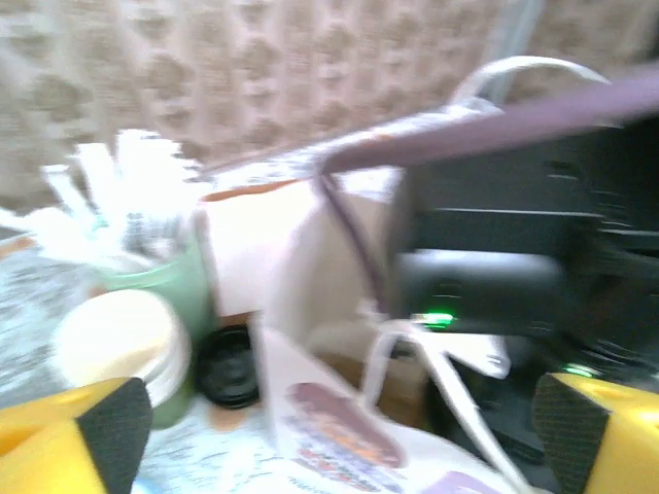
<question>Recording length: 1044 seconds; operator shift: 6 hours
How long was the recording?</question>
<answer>The recording was 1044 seconds long.</answer>
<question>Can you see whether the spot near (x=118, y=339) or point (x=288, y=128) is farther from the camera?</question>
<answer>point (x=288, y=128)</answer>
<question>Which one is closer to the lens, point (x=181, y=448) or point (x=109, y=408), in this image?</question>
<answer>point (x=109, y=408)</answer>
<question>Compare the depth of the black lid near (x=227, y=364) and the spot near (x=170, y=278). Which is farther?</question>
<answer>the black lid</answer>
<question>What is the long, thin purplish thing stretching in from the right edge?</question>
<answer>A ribbon or strap</answer>
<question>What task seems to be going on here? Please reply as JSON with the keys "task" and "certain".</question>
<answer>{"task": "possibly handling or sorting items on a cluttered counter", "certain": false}</answer>
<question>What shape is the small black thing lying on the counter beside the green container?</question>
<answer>It is round, like a disc.</answer>
